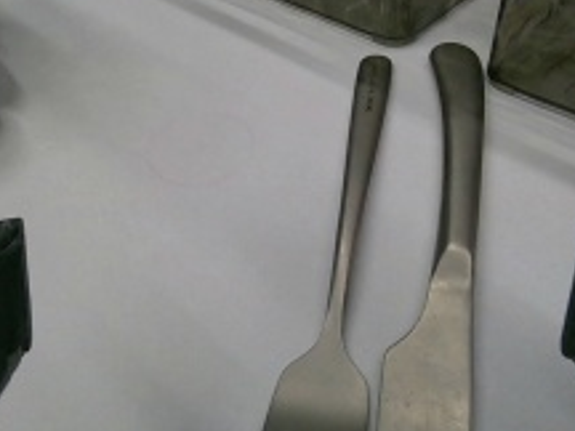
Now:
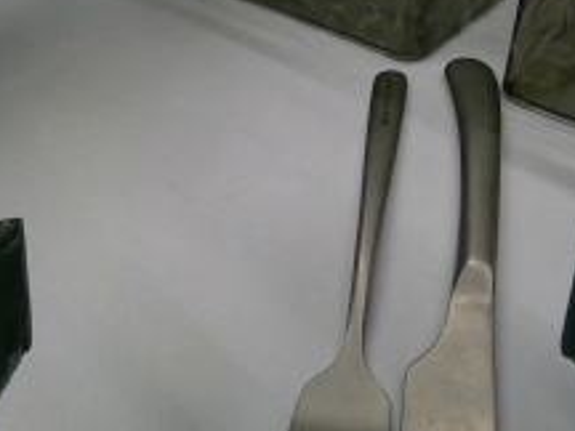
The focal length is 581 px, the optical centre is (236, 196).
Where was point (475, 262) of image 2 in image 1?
[454, 246]
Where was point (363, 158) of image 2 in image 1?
[347, 143]
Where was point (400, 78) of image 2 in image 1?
[385, 63]
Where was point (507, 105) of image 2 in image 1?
[491, 90]
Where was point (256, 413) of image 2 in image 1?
[236, 396]
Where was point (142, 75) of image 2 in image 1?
[127, 59]
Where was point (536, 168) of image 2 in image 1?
[518, 154]
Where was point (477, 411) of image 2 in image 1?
[454, 393]
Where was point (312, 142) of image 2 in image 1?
[297, 127]
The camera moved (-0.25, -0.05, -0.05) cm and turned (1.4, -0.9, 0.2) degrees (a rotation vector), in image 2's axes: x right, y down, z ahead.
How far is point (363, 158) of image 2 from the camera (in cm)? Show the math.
In image 1: (347, 143)
Lens distortion: small
With the camera's turn undone = (347, 143) rotated by (-1.4, 0.9, -0.2) degrees = (356, 157)
Disparity in x = 356 - 363 = -7 px, too small to triangulate
Estimated depth ≈ 20.2 cm
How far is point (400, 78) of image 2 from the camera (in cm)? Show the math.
In image 1: (385, 63)
Lens distortion: small
With the camera's turn undone = (385, 63) rotated by (-1.4, 0.9, -0.2) degrees = (394, 77)
Disparity in x = 394 - 400 = -6 px, too small to triangulate
Estimated depth ≈ 22.6 cm
